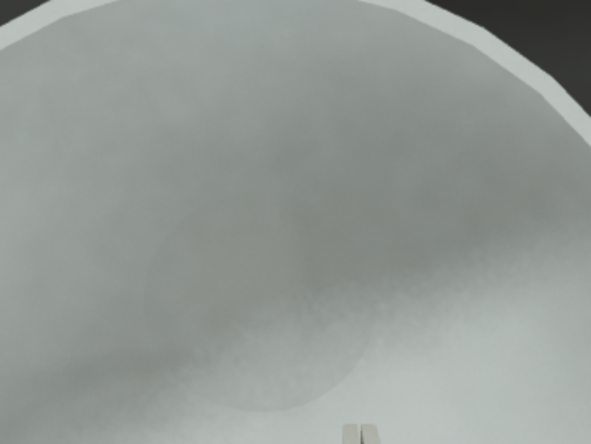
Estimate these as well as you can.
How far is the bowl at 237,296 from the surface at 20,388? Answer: About 5.7cm.
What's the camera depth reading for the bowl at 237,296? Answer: About 17.3cm.
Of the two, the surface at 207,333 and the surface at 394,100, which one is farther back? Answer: The surface at 207,333.
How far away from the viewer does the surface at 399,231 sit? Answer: About 16.7cm.
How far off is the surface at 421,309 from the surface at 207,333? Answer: About 5.7cm.
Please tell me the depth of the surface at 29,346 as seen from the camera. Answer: About 16.1cm.
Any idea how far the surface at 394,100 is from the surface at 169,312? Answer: About 8.3cm.
